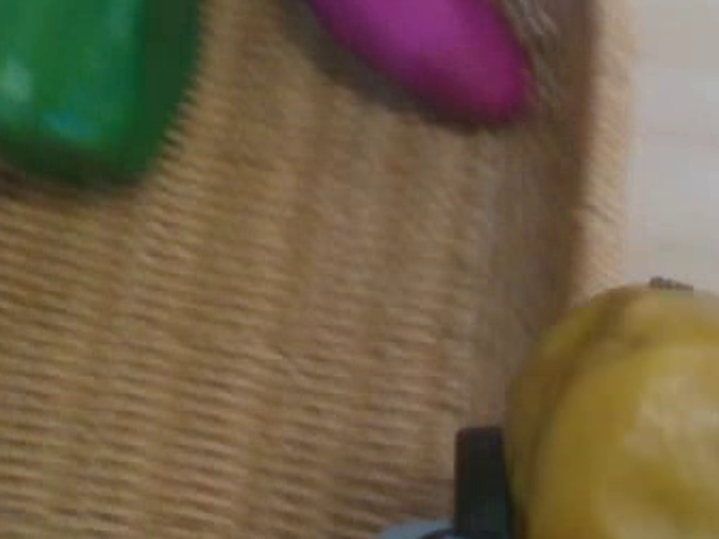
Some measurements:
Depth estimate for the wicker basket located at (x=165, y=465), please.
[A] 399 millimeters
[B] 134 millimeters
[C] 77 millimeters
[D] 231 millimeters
A
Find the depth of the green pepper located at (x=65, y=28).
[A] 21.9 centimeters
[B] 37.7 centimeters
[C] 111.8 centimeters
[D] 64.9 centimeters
B
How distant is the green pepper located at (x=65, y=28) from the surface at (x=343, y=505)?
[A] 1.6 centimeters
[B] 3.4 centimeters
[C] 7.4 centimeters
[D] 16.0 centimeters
D
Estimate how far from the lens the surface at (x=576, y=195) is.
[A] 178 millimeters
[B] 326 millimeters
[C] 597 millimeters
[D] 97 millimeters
B
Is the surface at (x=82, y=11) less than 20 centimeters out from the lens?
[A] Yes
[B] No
B
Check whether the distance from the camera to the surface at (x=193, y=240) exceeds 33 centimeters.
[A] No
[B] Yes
B
